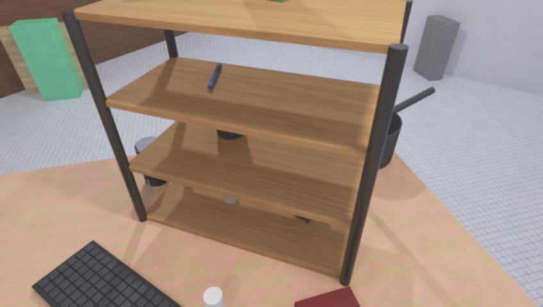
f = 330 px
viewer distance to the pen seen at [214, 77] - 0.636 m
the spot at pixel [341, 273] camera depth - 0.618 m
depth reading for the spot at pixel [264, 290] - 0.625 m
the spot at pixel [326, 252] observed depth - 0.680 m
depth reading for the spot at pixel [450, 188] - 2.031 m
